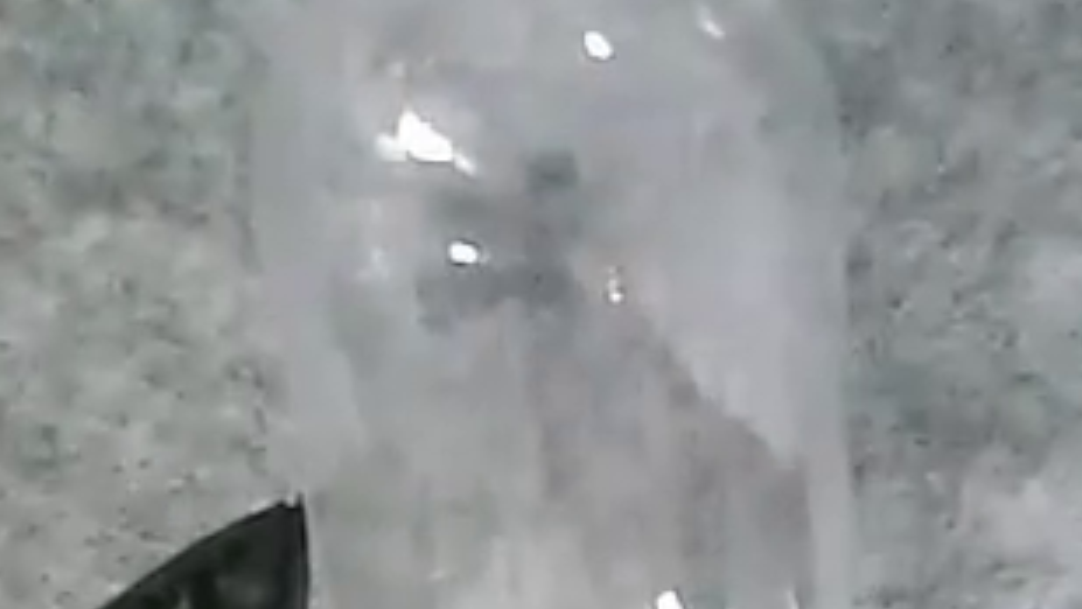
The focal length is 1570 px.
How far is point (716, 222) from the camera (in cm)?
12.8
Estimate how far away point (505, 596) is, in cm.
13.8
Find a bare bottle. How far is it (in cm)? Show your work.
Location: (569, 526)
Opposite edges: (287, 421), (840, 403)
Size in pixels = sqrt((840 - 287)**2 + (421 - 403)**2) = 553 px
True size ~ 5.1 cm
Depth = focal length * true size / size in pixels = 1570 * 5.1 / 553 = 14.5 cm
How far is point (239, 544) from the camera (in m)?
0.123
